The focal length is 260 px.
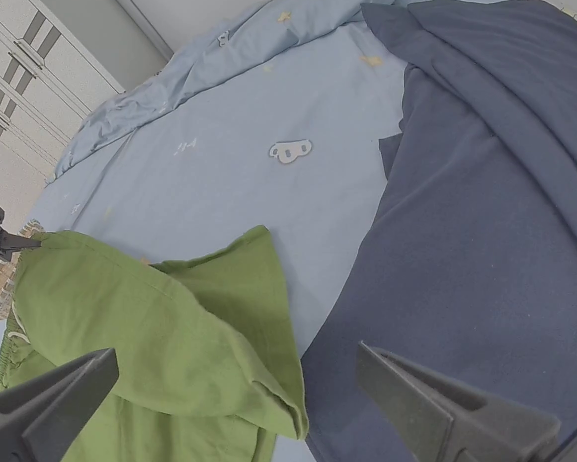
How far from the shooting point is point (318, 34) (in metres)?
0.450

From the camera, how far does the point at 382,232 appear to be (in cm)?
19.4

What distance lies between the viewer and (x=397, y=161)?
0.222 meters

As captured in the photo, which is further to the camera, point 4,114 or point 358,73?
point 4,114

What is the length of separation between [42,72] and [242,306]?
69.05 inches

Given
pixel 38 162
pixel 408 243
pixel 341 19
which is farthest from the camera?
pixel 38 162

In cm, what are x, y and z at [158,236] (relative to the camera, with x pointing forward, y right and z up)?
(31.2, -17.2, -0.8)

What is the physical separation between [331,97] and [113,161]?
1.903ft

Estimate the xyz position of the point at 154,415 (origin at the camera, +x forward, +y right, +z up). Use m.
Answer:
(0.167, -0.103, -0.158)

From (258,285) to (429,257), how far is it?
129 mm

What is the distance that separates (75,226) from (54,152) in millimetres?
1737

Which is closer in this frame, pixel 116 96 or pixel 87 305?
pixel 87 305

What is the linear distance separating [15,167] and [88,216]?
7.830 ft

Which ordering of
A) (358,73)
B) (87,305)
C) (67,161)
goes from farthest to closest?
(67,161), (358,73), (87,305)

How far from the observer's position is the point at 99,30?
34.85 inches

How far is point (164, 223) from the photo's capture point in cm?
32.0

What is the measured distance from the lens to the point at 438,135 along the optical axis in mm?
217

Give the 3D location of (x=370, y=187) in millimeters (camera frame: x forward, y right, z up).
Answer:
(231, 74, 38)

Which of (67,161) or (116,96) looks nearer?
(67,161)

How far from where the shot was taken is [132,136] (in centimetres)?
61.1

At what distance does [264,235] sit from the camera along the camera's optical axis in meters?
0.236

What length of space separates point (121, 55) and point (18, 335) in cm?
146.6

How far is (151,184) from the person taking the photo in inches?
15.61
